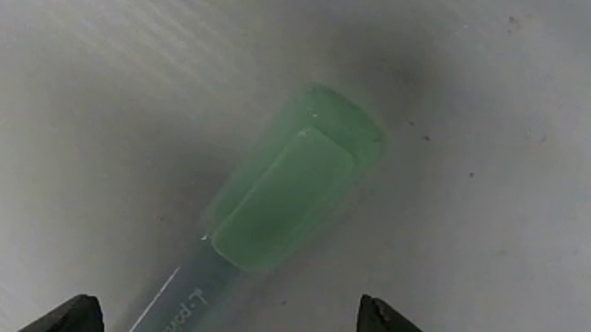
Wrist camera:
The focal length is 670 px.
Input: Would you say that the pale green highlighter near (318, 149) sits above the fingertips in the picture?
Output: yes
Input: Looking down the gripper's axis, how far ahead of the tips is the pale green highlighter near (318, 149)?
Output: 2.8cm
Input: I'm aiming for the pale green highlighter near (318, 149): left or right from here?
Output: right
